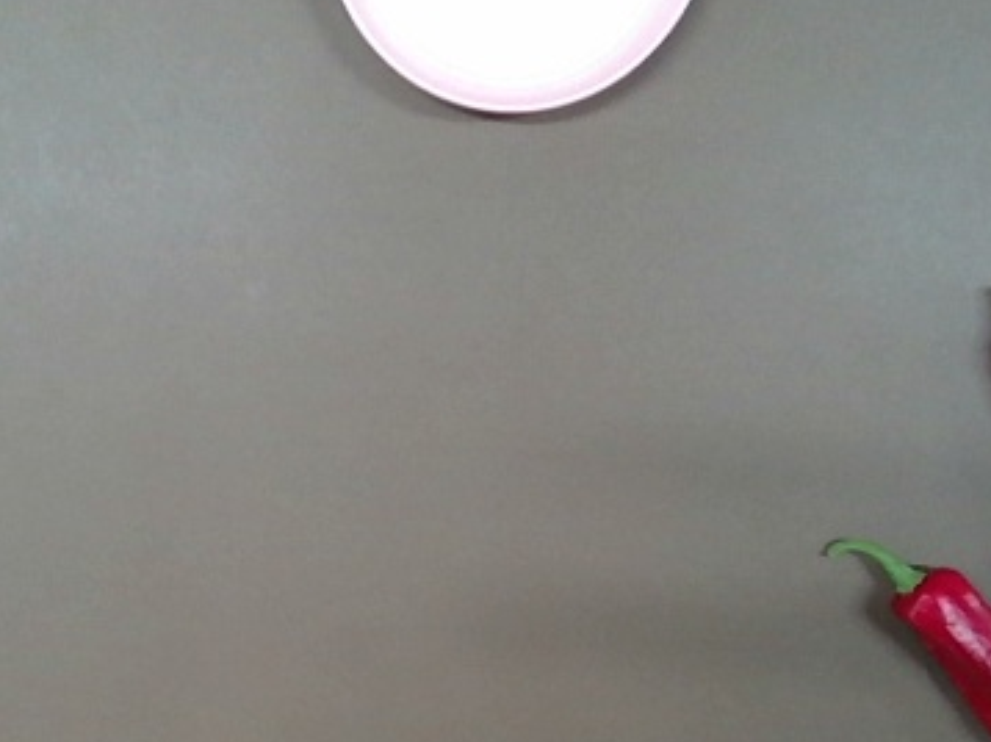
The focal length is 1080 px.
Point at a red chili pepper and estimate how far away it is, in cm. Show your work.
Pixel: (970, 638)
Edges: (932, 653), (988, 603)
Size in pixels = √((988 − 932)² + (653 − 603)²) = 75 px
True size ≈ 4.1 cm
Depth = focal length × true size ÷ size in pixels = 1080 × 4.1 ÷ 75 = 59.0 cm
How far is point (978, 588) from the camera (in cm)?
63.0
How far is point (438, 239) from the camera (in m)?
0.60
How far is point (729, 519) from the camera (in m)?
0.63
